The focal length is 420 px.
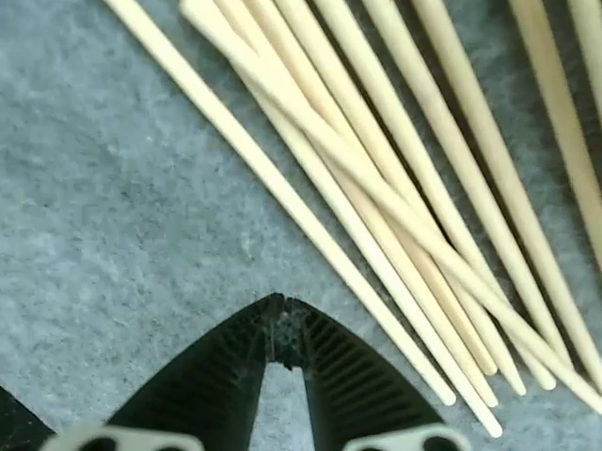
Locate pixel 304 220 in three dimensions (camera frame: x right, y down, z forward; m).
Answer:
(-0.002, -0.002, 0.126)

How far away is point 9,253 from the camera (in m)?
0.143

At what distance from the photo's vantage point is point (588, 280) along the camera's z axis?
13.4cm

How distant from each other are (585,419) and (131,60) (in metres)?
0.203

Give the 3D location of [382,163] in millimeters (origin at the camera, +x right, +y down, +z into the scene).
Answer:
(19, -17, 117)

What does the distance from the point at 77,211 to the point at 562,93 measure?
14.1 cm

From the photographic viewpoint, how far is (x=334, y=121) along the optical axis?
11.1cm

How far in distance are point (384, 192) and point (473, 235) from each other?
3.4cm

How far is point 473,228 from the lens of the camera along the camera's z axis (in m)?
0.128

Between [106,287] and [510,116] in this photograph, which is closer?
[510,116]

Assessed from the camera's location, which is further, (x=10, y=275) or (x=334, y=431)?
(x=10, y=275)

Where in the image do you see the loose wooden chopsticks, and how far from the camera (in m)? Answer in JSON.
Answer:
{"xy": [361, 174], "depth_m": 0.116}

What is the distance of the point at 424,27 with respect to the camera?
4.05 inches

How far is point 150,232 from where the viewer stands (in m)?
0.135

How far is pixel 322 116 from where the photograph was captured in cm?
11.2

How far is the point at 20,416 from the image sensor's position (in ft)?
0.609

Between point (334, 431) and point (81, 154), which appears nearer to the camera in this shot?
point (334, 431)

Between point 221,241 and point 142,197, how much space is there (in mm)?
27
